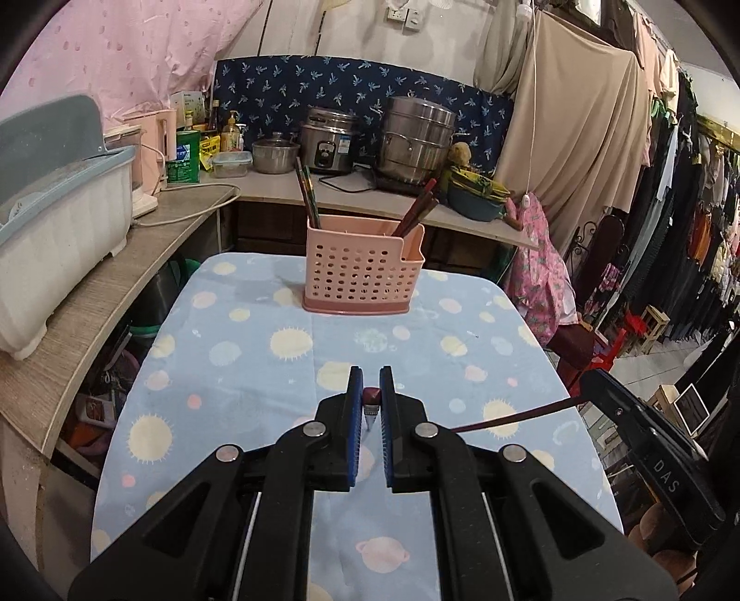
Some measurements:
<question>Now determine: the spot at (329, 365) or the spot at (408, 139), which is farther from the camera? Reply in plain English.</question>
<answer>It would be the spot at (408, 139).</answer>
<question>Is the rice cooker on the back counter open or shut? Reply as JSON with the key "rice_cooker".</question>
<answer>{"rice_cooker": "shut"}</answer>
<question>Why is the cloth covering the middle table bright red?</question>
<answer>The cloth on the middle table isn't red; it's light blue with pale planet and sun shapes.</answer>
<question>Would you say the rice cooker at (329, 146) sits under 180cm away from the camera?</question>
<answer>Yes.</answer>
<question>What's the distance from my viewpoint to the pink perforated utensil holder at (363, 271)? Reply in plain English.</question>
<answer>Its depth is about 42.6cm.</answer>
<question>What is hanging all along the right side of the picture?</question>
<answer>clothes</answer>
